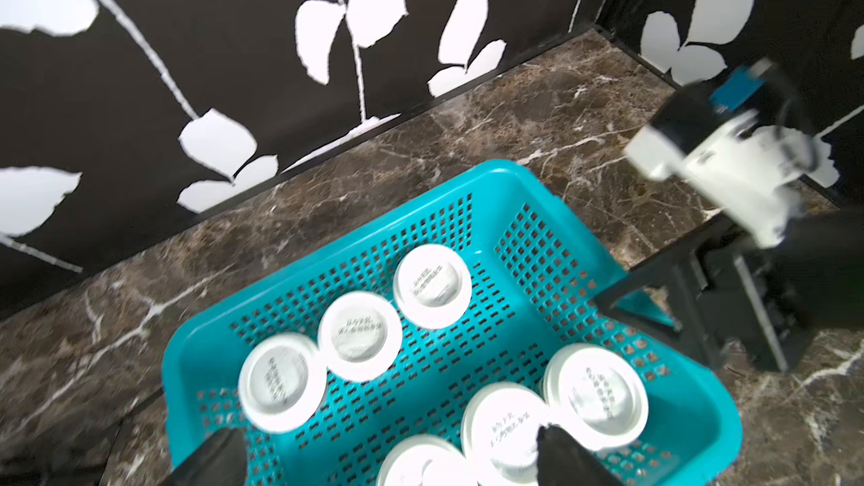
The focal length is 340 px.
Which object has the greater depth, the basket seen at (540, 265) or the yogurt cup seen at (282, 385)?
My answer is the basket.
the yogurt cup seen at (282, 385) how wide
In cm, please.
Around 7.1 cm across.
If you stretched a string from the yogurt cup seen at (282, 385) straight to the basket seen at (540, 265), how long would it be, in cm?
Straight line: 25.5 cm.
